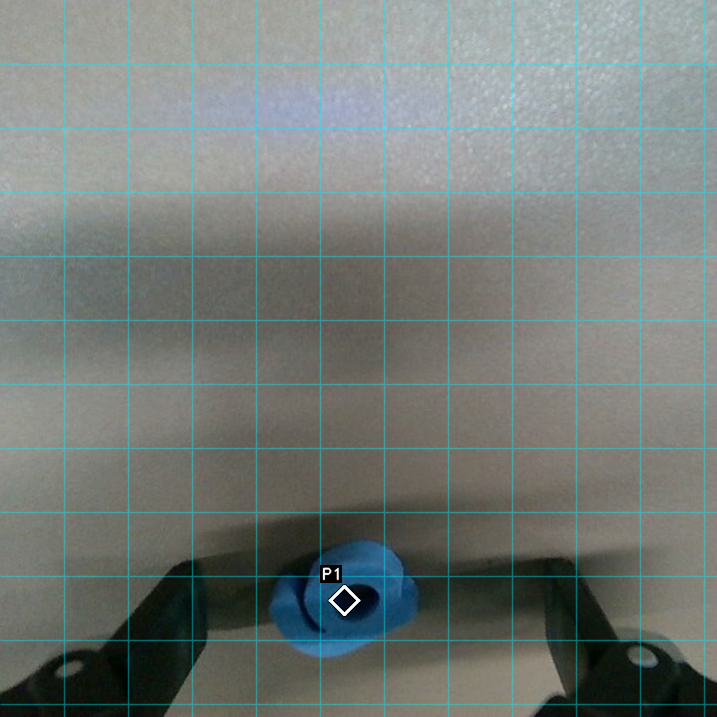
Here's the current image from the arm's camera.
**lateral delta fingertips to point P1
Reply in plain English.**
Laterally, point P1 lies away from the gripper tips by 0.6 centimetres to the left.

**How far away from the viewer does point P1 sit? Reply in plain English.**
Point P1 appears at a camera distance of 14.1 centimetres.

